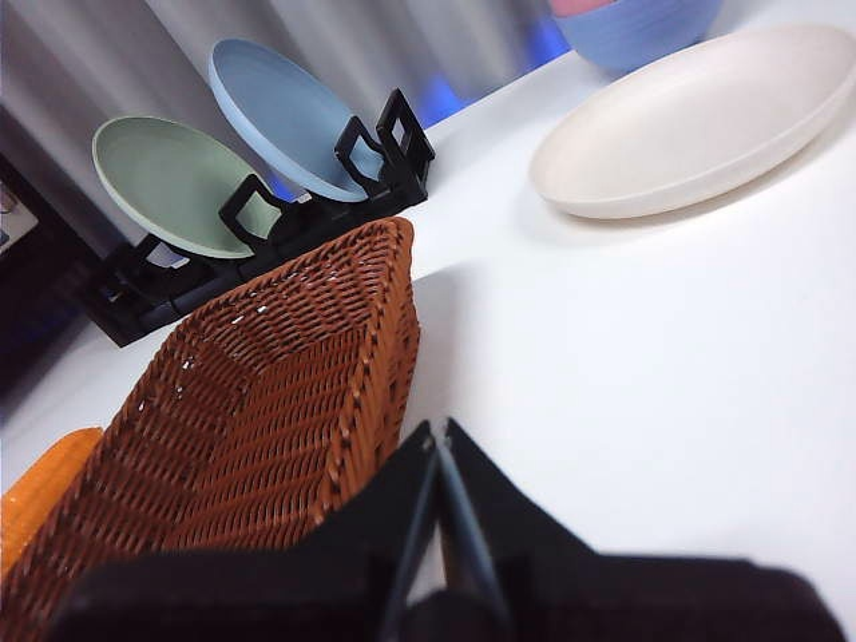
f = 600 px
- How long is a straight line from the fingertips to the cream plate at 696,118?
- roughly 15in
